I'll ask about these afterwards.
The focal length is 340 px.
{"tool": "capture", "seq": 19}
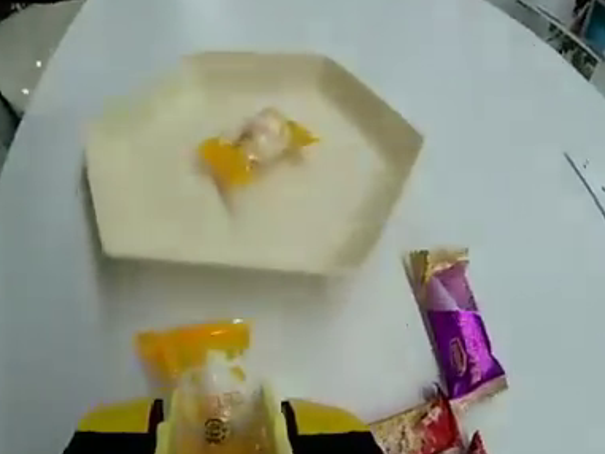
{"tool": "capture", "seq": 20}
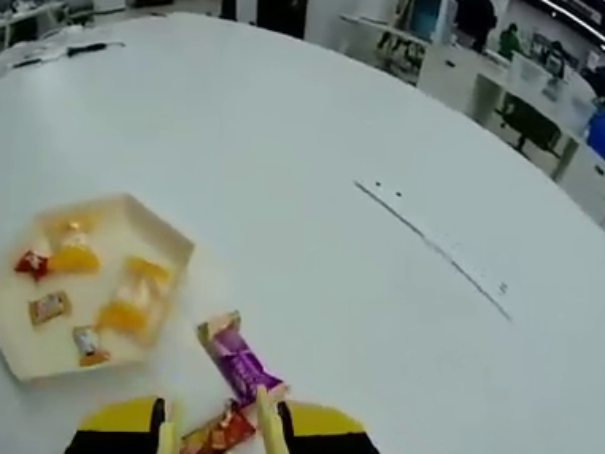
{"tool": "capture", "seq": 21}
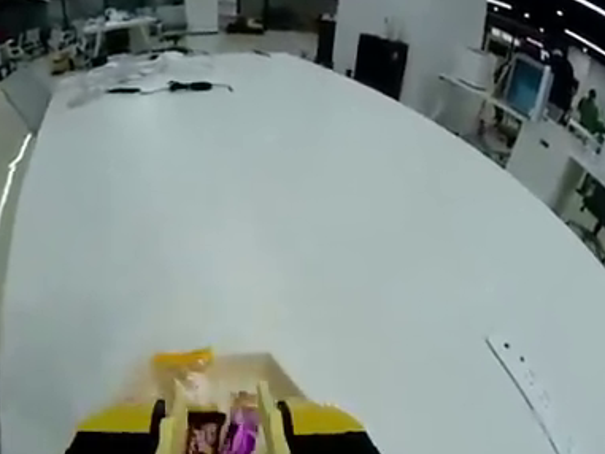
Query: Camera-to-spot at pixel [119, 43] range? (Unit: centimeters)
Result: 404.2 cm
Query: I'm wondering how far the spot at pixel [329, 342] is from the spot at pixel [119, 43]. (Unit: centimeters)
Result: 545.5 cm
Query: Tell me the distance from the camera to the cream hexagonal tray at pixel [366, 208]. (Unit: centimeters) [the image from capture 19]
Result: 19.6 cm
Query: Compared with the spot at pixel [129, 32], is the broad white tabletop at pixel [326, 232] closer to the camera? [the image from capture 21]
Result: Yes
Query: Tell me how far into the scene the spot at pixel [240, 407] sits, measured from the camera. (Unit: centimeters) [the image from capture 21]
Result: 25.8 cm
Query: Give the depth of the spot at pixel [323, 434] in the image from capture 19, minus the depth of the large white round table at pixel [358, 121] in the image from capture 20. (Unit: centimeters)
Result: -56.2 cm
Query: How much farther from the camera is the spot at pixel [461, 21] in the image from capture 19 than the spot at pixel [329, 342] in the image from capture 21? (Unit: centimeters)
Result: 17.7 cm
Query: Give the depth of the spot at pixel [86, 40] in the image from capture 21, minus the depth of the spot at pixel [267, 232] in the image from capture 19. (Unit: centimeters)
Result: 372.4 cm
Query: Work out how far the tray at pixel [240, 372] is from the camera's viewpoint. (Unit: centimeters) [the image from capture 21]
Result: 29.0 cm
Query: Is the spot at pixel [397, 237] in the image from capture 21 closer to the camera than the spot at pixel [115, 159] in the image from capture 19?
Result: No
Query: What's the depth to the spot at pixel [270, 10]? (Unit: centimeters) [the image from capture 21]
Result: 524.6 cm
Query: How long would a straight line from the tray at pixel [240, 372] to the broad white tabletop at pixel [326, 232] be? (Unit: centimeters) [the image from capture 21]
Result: 26.4 cm
